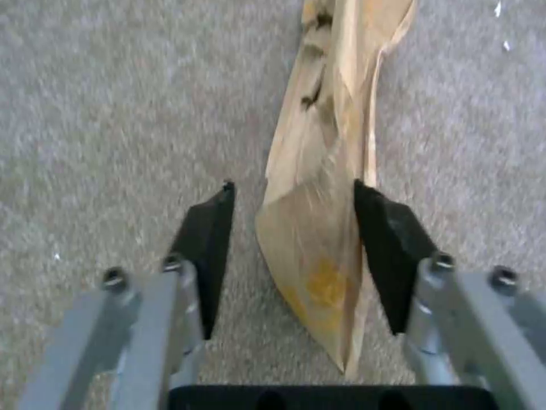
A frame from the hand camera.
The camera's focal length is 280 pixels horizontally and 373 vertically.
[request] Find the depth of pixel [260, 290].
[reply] I'd estimate 15.3cm.
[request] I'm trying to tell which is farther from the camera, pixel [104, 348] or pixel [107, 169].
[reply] Looks like pixel [107, 169].
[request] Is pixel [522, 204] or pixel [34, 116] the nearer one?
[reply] Pixel [34, 116] is nearer the lens.
